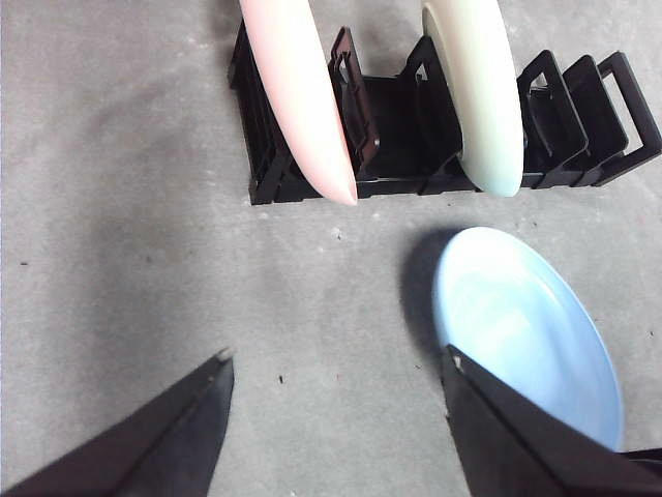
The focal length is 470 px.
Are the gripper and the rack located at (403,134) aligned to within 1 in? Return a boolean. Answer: False
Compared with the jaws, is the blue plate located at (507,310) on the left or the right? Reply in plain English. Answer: With the gripper as reference, the blue plate located at (507,310) sits to the right.
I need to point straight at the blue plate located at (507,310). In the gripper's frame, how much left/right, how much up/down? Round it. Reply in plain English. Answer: The sideways and vertical offset from the gripper's axis to the blue plate located at (507,310) is 6 in to the right and 5 in down.
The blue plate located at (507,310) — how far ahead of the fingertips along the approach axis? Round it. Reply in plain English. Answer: In the pointing direction, the distance still to close between the jaws and the blue plate located at (507,310) is 11 in.
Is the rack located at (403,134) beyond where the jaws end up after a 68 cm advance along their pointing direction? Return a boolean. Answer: False
